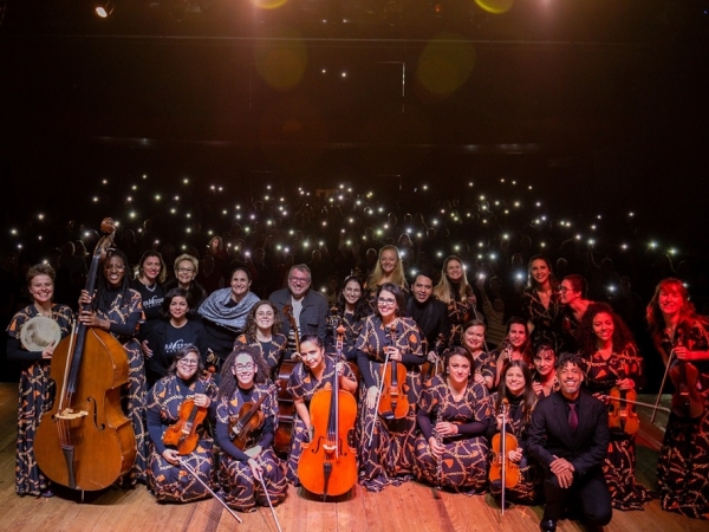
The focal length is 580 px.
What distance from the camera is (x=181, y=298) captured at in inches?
168

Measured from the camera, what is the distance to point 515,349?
14.3ft

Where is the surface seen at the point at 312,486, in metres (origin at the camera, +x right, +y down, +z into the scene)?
(-0.27, 1.42, 3.72)

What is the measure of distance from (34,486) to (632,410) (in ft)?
13.1

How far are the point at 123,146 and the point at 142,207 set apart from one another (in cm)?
163

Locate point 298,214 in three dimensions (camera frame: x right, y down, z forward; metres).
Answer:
(-1.25, -1.14, 12.81)

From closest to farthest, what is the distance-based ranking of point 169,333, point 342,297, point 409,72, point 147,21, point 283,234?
point 169,333
point 342,297
point 147,21
point 283,234
point 409,72

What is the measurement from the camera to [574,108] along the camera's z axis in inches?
438

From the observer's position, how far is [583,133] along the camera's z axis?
11114mm

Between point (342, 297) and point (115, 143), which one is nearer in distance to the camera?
point (342, 297)

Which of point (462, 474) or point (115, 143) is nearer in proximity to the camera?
point (462, 474)

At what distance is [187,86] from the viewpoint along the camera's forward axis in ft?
38.3

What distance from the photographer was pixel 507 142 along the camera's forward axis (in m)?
11.9

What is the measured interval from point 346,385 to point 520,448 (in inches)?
48.7

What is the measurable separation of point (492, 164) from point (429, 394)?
11064 millimetres

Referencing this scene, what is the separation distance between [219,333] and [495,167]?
433 inches

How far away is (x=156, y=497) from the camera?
3.85 meters

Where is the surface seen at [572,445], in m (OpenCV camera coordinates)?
(1.35, 1.11, 3.59)

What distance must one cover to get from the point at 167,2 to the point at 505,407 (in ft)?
18.3

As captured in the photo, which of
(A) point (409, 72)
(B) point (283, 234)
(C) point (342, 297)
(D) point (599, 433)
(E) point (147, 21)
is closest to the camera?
(D) point (599, 433)

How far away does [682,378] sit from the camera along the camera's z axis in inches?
146

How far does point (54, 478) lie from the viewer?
3.58 m
